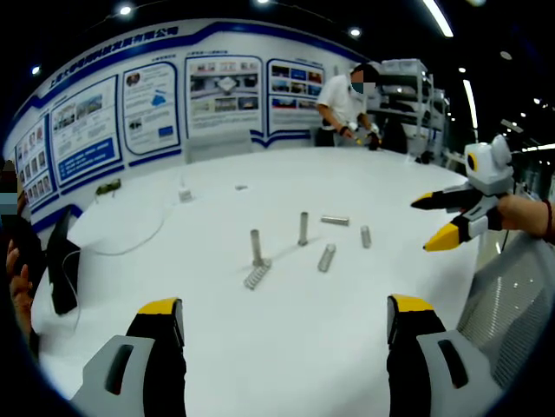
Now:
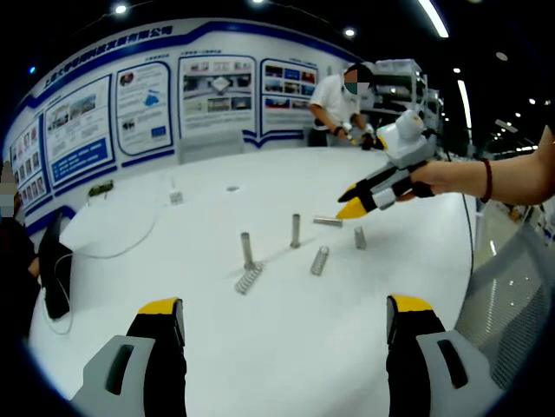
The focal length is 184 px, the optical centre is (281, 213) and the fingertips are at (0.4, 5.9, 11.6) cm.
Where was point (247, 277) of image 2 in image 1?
[256, 274]
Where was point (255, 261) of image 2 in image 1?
[264, 258]
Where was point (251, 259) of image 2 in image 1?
[259, 256]
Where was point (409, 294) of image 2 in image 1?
[410, 294]
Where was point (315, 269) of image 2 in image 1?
[322, 266]
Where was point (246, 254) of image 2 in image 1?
[255, 250]
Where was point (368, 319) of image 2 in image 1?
[372, 316]
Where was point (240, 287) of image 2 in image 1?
[249, 283]
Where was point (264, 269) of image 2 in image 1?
[272, 266]
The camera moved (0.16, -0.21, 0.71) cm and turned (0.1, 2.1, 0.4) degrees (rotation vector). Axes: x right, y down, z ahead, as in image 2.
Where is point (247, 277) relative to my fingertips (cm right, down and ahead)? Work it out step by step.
Same point in image 1: (256, 274)
Lens distortion: small
With the camera's turn undone = (256, 274) rotated by (-0.1, -2.1, -0.4) degrees = (250, 275)
Parallax in x = 250 - 247 = 3 px, too small to triangulate
Depth by eye ≈ 23.7 cm
Right of the camera ≈ -4.6 cm
Down from the camera ≈ 8.8 cm
From the fingertips = (right, down, depth) - fingertips = (-4.6, 8.8, 23.7) - (0.4, 5.9, 11.6) = (-5.0, 2.9, 12.1) cm
Would the fingertips close on that exact spot? no
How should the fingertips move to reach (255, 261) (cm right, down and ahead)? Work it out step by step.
Same point in image 1: (264, 258)
Lens distortion: small
With the camera's turn undone = (264, 258) rotated by (-0.1, -2.1, -0.4) degrees = (257, 259)
Parallax in x = 257 - 255 = 2 px, too small to triangulate
Depth by eye ≈ 27.0 cm
Right of the camera ≈ -4.0 cm
Down from the camera ≈ 7.4 cm
From the fingertips = (right, down, depth) - fingertips = (-4.0, 7.4, 27.0) - (0.4, 5.9, 11.6) = (-4.4, 1.5, 15.4) cm
Would the fingertips close on that exact spot? no
